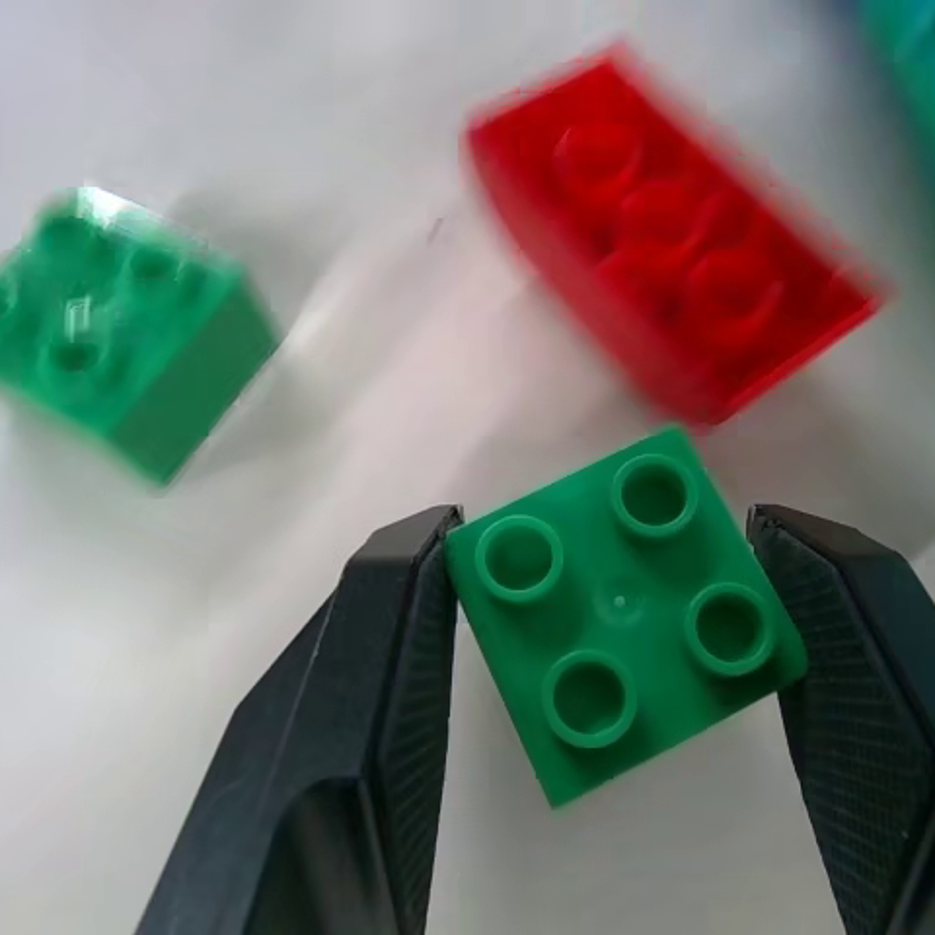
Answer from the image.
width (the green square block at (x=628, y=614)) = 3 centimetres
distance from camera to the red block at (x=671, y=248) = 11 centimetres
camera range to the green square block at (x=628, y=614) = 9 centimetres
the green square block at (x=628, y=614) → the red block at (x=671, y=248) length = 6 centimetres
